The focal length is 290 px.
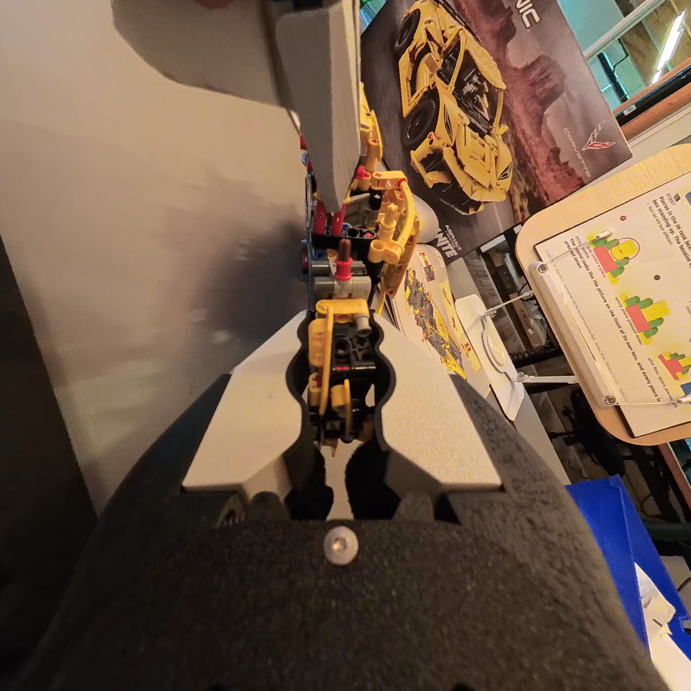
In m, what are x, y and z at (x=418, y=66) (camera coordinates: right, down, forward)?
(0.109, -0.418, 0.434)

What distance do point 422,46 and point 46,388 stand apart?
596 millimetres

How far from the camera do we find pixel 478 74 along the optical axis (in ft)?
1.33

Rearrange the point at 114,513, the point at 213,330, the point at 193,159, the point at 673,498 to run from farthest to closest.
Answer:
the point at 673,498 → the point at 193,159 → the point at 213,330 → the point at 114,513

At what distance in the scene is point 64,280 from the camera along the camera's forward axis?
140mm

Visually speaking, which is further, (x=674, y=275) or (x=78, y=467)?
(x=674, y=275)

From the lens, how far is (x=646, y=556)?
1.358 ft

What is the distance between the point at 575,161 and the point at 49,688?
57.1cm

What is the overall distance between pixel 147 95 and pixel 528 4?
468 millimetres

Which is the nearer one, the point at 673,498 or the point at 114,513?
the point at 114,513

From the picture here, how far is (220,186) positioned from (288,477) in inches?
9.48

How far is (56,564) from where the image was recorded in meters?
0.10

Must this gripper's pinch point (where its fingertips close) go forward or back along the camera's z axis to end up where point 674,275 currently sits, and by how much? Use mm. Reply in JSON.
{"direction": "forward", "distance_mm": 209}

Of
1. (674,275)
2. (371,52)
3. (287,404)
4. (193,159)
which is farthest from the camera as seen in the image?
(371,52)

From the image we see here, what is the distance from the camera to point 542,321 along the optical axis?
3596mm

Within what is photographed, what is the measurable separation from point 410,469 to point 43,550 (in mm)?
124

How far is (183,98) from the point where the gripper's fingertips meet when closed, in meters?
0.24

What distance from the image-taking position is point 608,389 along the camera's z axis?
1.214 feet

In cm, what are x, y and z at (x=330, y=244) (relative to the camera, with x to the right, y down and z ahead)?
(-0.8, -4.9, 14.3)

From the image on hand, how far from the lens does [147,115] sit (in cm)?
20.6

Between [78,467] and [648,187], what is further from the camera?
[648,187]

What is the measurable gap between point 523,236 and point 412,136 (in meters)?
0.24

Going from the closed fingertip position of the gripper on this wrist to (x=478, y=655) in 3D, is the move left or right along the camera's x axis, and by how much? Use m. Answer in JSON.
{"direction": "right", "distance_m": 0.019}

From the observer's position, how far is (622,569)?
0.29m

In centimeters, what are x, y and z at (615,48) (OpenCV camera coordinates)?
(298.8, -329.1, 321.2)

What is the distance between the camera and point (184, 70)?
8.0 centimetres

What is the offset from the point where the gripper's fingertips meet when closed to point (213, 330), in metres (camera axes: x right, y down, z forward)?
(-0.083, 0.006, 0.032)
